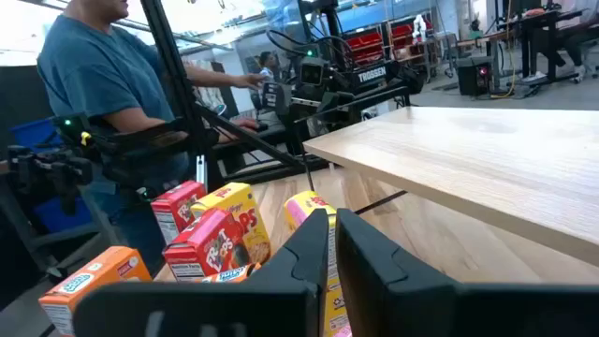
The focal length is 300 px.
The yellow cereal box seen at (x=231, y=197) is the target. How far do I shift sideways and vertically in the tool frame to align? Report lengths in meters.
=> Left: 0.105 meters, then down: 0.119 meters
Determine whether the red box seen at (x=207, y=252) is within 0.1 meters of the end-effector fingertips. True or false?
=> False
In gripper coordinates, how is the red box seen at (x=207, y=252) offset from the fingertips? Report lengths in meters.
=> Left: 0.106 meters, then down: 0.127 meters, then forward: 0.158 meters
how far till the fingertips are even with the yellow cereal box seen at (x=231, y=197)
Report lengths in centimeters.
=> Approx. 26.5 centimeters
